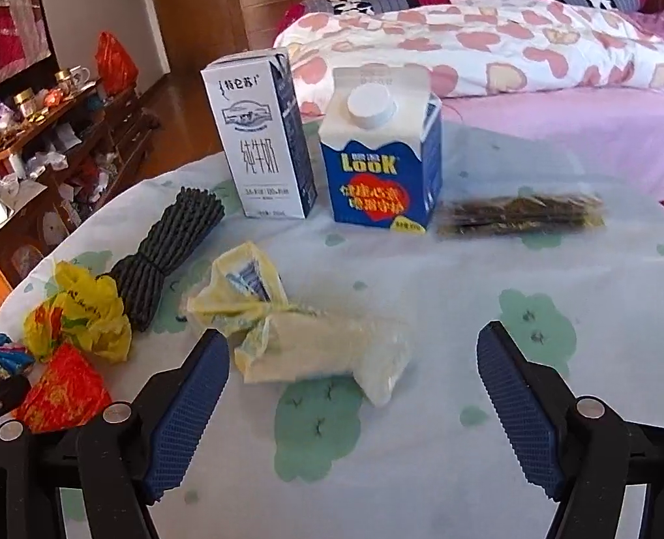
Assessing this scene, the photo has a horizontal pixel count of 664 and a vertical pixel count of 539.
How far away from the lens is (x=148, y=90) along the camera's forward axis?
3122mm

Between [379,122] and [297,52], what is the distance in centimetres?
95.6

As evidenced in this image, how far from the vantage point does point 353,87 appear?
0.25 metres

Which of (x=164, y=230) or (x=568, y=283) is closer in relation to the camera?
(x=568, y=283)

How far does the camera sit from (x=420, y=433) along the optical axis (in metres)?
0.17

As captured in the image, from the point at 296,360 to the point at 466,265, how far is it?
13.0cm

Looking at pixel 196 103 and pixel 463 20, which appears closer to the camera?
pixel 463 20

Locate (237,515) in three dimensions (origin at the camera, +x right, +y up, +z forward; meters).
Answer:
(-0.044, -0.113, 0.155)

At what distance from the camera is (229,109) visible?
26.3 centimetres

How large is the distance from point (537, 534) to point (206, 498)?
0.15m

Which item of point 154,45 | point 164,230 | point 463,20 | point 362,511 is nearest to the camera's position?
point 362,511

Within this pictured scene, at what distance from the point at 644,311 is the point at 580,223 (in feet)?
0.28

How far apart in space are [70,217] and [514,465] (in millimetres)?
1562

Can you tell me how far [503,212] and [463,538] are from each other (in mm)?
208

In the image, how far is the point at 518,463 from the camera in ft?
0.49

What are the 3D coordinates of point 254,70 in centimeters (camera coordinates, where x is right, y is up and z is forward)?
(-5.2, 12.9, 23.7)

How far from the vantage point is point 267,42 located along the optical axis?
297.1cm

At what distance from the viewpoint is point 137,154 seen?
6.153 feet

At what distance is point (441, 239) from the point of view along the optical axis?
0.881 feet

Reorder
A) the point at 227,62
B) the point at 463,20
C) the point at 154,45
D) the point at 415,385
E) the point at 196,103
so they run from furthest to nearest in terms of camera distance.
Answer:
the point at 154,45
the point at 196,103
the point at 463,20
the point at 227,62
the point at 415,385

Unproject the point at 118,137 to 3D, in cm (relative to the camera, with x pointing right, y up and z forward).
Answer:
(-106.3, 62.0, 171.0)

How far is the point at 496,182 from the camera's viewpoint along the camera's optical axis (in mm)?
301

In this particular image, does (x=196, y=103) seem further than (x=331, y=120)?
Yes
